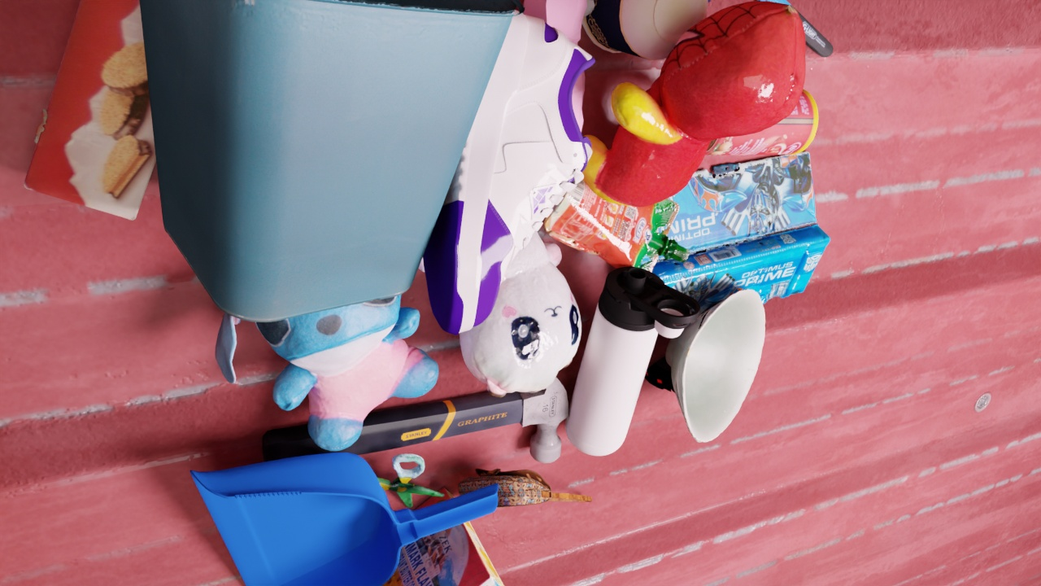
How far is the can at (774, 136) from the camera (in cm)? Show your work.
Opposite edges: (710, 154), (813, 96)
Physical size ≈ 11.7 cm
Size in pixels = √((813 − 710)² + (154 − 96)²) = 118 px
Focal length ≈ 750 px
Distance = focal length × physical size ÷ size in pixels = 750 × 11.7 ÷ 118 = 74.4 cm
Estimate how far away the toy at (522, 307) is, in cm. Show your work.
Opposite edges: (560, 250), (472, 374)
Physical size ≈ 14.4 cm
Size in pixels = √((560 − 472)² + (374 − 250)²) = 152 px
Distance = focal length × physical size ÷ size in pixels = 750 × 14.4 ÷ 152 = 71.1 cm
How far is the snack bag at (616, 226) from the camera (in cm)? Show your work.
Opposite edges: (543, 223), (688, 253)
Physical size ≈ 14.3 cm
Size in pixels = √((688 − 543)² + (253 − 223)²) = 148 px
Distance = focal length × physical size ÷ size in pixels = 750 × 14.3 ÷ 148 = 72.5 cm
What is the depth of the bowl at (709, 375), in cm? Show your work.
Opposite edges: (716, 304), (715, 438)
Physical size ≈ 14.5 cm
Size in pixels = √((716 − 715)² + (438 − 304)²) = 134 px
Distance = focal length × physical size ÷ size in pixels = 750 × 14.5 ÷ 134 = 81.2 cm
